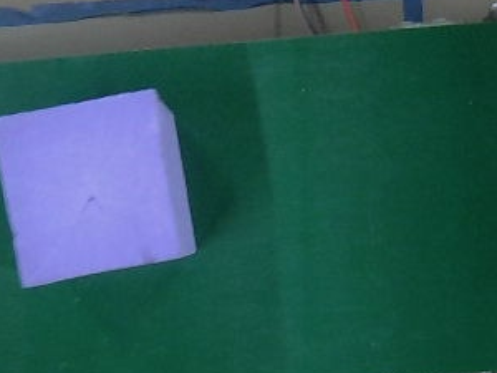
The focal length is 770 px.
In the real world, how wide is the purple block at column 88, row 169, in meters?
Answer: 0.069
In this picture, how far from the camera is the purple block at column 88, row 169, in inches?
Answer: 11.6
